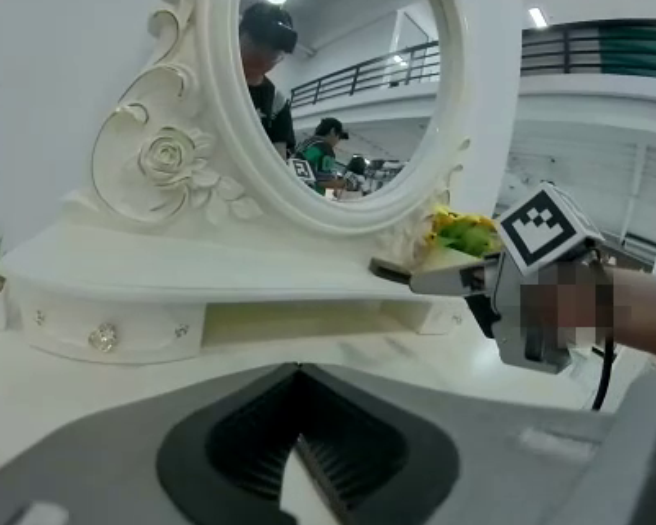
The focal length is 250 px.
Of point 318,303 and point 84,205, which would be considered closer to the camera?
point 84,205

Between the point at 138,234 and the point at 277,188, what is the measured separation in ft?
0.60

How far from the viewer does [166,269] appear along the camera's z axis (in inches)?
7.57

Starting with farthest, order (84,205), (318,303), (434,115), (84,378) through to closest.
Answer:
1. (434,115)
2. (318,303)
3. (84,205)
4. (84,378)

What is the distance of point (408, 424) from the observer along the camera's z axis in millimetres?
64

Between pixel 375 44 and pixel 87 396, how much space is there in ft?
18.50

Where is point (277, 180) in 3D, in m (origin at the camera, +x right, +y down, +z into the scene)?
(-0.064, -0.105, 0.299)

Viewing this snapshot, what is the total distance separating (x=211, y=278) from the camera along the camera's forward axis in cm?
20.9

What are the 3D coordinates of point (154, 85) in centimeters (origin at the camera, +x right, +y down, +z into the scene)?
(-18.3, -19.1, 18.6)

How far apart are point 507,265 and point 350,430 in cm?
21.2

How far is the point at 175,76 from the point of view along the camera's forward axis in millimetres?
190

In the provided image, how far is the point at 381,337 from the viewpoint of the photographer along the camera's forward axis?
0.41m

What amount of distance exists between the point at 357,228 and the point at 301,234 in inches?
3.78

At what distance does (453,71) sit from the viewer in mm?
428

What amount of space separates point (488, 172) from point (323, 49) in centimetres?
595.0

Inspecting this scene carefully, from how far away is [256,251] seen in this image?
0.33 m

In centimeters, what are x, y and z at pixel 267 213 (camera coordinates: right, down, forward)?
(-8.2, -6.7, 32.4)

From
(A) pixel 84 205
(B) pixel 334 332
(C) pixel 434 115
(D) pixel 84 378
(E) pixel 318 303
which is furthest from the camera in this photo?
(C) pixel 434 115

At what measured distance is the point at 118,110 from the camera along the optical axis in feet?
0.57

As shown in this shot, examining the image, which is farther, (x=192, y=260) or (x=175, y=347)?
(x=192, y=260)

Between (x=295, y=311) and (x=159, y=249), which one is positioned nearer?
(x=159, y=249)

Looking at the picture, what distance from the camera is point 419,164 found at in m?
0.48

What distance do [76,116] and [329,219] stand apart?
379 millimetres
